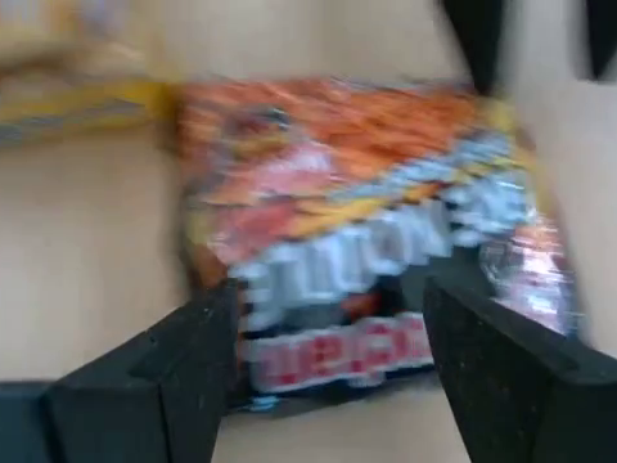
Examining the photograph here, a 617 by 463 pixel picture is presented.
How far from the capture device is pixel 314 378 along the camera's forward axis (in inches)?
4.46

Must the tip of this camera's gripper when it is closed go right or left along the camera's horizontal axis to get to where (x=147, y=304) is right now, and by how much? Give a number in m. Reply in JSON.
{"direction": "left", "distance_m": 0.059}

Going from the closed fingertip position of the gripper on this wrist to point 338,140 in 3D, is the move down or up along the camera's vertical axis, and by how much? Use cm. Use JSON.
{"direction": "up", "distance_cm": 4.7}

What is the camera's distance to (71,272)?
0.449 feet

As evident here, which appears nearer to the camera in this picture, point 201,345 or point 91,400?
point 91,400

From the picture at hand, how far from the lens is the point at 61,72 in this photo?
0.395 feet

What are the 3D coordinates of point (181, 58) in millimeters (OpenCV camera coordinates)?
(-52, -71, 168)

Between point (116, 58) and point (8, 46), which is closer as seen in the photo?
point (8, 46)

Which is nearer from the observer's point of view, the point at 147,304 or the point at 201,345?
the point at 201,345

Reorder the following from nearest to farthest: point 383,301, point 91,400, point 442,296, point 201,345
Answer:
point 91,400 → point 201,345 → point 442,296 → point 383,301

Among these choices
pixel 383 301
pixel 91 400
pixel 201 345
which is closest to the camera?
pixel 91 400

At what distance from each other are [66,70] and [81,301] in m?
0.073

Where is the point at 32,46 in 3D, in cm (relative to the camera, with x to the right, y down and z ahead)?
(-7.1, -4.8, 10.4)

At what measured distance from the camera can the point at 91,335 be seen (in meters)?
0.132

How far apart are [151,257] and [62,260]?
0.030 metres

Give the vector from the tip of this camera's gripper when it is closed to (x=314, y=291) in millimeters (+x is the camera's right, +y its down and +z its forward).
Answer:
(-3, -2, 6)

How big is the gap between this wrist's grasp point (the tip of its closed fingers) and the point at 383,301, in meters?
0.019

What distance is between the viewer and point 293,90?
13.9 centimetres

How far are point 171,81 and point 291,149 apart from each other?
5.1 centimetres

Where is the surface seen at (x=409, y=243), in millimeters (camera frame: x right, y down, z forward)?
(30, 4, 125)

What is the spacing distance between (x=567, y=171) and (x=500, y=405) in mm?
138

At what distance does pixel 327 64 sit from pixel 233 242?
100mm

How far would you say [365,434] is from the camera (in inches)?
5.35

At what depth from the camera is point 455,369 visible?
0.091m

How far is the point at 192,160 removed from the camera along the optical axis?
12.6 centimetres

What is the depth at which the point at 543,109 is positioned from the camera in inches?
7.34

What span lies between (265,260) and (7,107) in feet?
0.299
